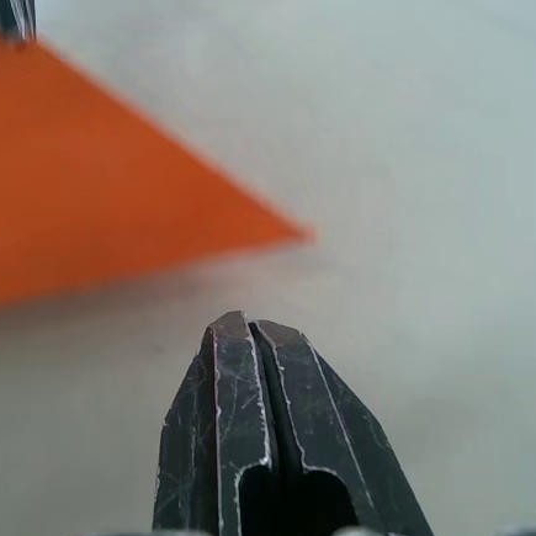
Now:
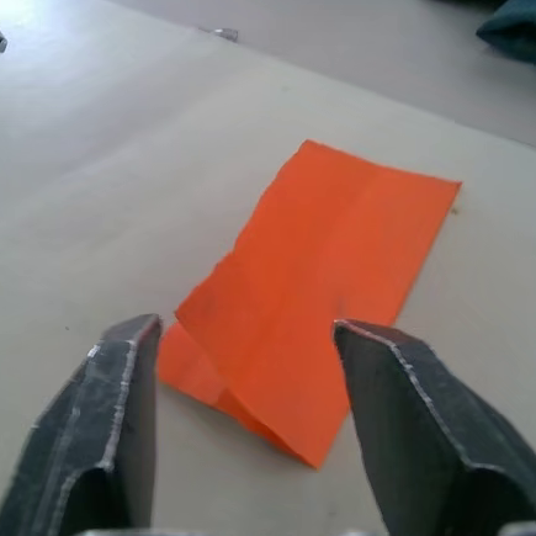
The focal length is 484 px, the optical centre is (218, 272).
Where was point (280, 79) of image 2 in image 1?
out of view
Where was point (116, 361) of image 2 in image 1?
on the gripper
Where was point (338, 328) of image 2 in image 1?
on the gripper
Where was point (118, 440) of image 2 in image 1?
on the gripper
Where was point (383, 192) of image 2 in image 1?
out of view
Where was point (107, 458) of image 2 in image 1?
on the gripper
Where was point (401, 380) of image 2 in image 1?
on the gripper
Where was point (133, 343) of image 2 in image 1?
on the gripper
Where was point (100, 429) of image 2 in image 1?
on the gripper
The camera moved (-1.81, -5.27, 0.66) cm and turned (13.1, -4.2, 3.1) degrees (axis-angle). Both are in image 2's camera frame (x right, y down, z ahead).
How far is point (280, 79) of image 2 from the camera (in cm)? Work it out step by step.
Same point in image 1: out of view, so can't triangulate
Depth by eye: about 30.7 cm
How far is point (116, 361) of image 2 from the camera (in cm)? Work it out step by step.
Same point in image 1: it moves with the camera, so can't triangulate
Depth by eye: about 7.2 cm
